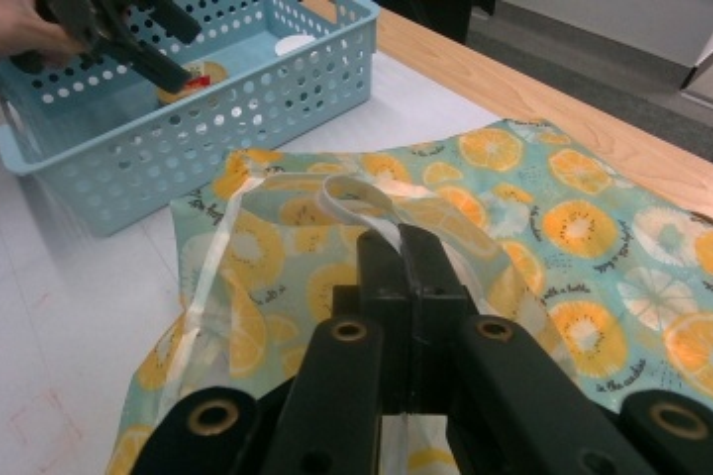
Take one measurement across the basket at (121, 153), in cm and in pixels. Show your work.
True size ≈ 28.1 cm
Edges: (7, 166), (375, 24)
Size in pixels = √((375 - 7)² + (166 - 24)²) = 394 px
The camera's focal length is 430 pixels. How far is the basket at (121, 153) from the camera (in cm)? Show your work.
Distance from the camera = focal length × true size / size in pixels = 430 × 28.1 / 394 = 30.7 cm
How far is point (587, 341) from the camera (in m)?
0.25
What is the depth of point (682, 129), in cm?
128.2
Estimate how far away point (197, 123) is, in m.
0.31
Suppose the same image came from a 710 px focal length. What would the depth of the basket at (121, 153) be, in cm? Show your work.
Distance from the camera = focal length × true size / size in pixels = 710 × 28.1 / 394 = 50.6 cm
